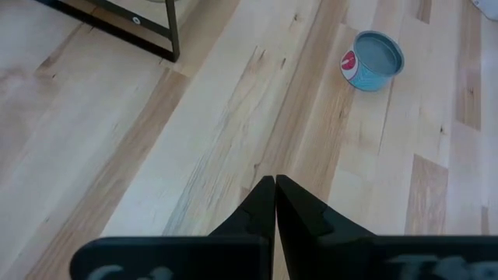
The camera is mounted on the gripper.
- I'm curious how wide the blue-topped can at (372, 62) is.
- 0.058 meters
